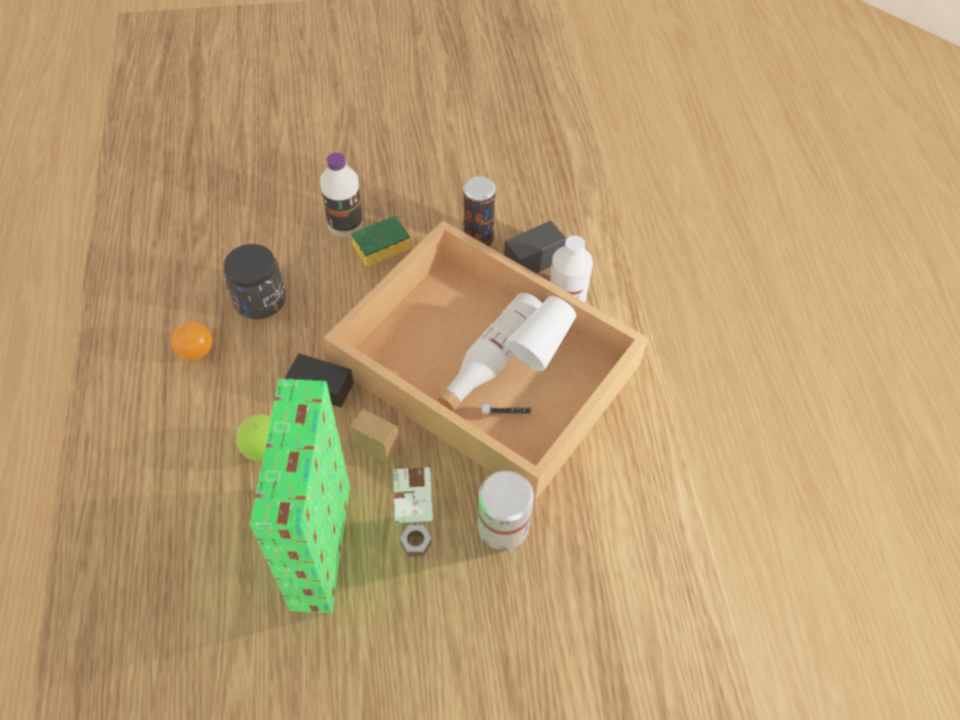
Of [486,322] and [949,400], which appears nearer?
[486,322]

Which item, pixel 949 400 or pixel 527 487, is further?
pixel 949 400

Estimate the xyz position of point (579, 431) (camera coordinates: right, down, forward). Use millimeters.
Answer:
(147, 105, 1377)

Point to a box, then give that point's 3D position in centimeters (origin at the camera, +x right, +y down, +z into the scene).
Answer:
(302,496), at (-19.9, 15.3, 104.9)

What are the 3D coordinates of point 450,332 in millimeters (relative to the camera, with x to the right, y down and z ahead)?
(-48, -45, 1532)

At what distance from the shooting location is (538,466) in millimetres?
1320

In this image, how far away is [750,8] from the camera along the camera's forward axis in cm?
345.0

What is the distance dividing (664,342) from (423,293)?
3.967ft

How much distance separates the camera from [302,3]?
2002 millimetres

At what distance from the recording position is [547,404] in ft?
4.790

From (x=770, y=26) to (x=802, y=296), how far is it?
4.060ft

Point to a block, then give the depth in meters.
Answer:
(323, 371), 1.439 meters

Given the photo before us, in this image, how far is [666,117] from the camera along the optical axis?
122.83 inches

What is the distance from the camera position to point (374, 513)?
53.42 inches

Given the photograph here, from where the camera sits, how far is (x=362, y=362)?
1411mm

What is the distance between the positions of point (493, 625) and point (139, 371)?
27.15 inches

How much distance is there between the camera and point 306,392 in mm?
1124

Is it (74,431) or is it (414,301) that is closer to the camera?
(74,431)

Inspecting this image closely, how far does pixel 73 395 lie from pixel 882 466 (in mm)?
1941
